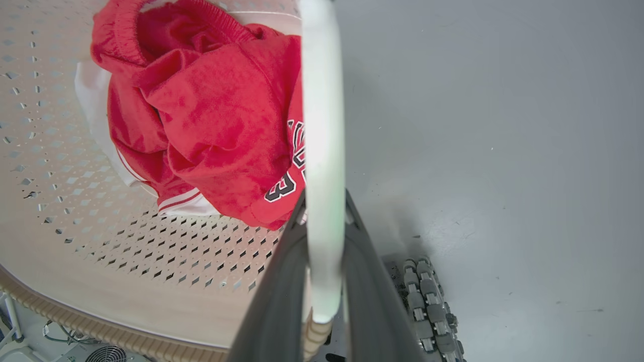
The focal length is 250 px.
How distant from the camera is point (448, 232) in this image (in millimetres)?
440

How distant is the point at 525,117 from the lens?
1.221 feet

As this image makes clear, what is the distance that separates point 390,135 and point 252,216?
0.295 metres

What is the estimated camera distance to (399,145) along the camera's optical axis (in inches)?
16.79

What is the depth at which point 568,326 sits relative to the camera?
42.7 cm

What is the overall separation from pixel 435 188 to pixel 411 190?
0.041 metres

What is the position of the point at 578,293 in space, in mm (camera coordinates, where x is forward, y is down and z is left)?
(409, 208, -464)

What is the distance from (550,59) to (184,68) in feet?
1.584

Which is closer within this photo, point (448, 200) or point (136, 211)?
point (136, 211)

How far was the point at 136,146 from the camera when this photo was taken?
0.765 feet

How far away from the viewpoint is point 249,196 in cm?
21.3

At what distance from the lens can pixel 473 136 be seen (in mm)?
395

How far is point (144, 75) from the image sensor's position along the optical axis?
0.636 feet

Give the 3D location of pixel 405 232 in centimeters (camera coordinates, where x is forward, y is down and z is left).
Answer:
(46.0, 10.2, -16.1)

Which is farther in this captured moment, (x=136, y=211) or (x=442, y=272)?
(x=442, y=272)

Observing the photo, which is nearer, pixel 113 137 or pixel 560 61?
pixel 113 137

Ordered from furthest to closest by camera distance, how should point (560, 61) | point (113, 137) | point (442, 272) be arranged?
1. point (442, 272)
2. point (560, 61)
3. point (113, 137)

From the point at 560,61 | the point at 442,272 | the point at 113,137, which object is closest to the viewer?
the point at 113,137

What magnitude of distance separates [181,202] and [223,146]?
0.105 meters

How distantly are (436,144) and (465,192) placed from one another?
0.323ft

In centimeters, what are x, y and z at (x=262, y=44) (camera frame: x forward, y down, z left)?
(20.2, -10.9, 4.6)

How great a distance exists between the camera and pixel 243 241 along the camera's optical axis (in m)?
0.231

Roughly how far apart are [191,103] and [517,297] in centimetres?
59.9
